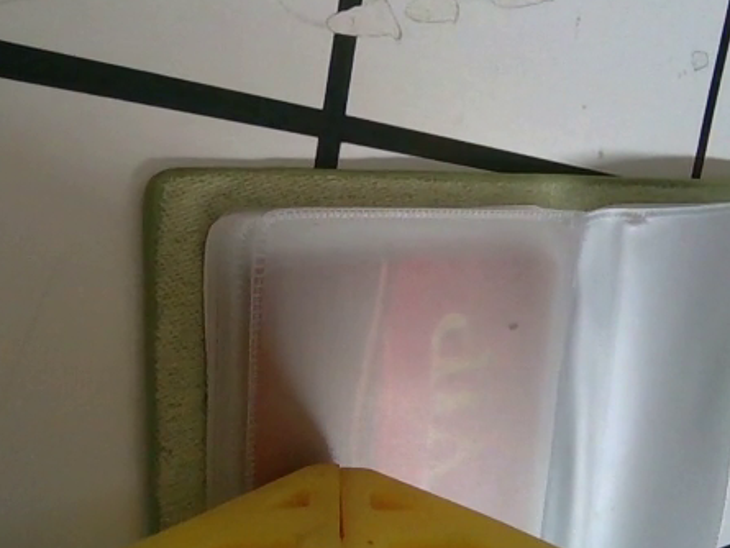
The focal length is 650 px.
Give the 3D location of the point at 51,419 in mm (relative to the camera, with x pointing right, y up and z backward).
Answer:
(-39, -18, -78)

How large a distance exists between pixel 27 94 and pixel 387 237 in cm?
5.0

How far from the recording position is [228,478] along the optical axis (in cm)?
8.9

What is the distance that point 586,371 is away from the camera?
12.7 cm

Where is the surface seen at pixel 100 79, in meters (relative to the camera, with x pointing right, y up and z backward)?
(-0.031, 0.023, -0.074)

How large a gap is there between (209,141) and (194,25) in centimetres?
1.4

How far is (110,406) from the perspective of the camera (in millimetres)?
83

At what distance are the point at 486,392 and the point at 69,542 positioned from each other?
6.7cm

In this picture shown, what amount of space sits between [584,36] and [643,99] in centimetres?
2.3

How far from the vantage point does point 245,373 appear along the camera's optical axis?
8.6 centimetres

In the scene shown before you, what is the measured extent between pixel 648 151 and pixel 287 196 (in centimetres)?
8.9

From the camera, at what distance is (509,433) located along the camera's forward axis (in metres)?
0.117

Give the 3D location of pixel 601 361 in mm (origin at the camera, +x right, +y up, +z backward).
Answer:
(45, -17, -128)

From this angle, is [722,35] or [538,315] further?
[722,35]

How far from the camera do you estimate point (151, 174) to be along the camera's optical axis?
8.0 cm

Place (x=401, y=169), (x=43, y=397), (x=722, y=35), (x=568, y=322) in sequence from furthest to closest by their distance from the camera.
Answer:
(x=722, y=35) > (x=568, y=322) > (x=401, y=169) > (x=43, y=397)

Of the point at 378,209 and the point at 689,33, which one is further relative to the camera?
the point at 689,33

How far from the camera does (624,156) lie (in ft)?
0.443

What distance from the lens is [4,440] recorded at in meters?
0.076

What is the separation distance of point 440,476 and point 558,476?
0.033 meters

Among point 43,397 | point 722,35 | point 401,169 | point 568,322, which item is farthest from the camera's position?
point 722,35

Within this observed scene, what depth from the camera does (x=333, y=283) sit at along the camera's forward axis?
90mm
